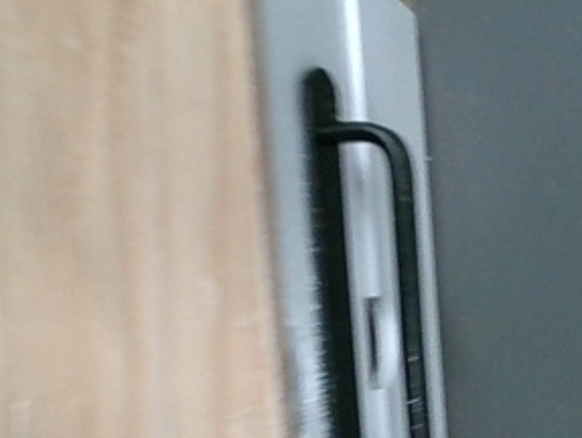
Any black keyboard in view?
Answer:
no
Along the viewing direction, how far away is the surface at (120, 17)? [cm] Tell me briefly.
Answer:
26.3 centimeters or so.
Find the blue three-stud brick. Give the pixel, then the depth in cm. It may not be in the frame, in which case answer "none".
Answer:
none
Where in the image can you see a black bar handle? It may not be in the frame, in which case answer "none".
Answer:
(378, 355)
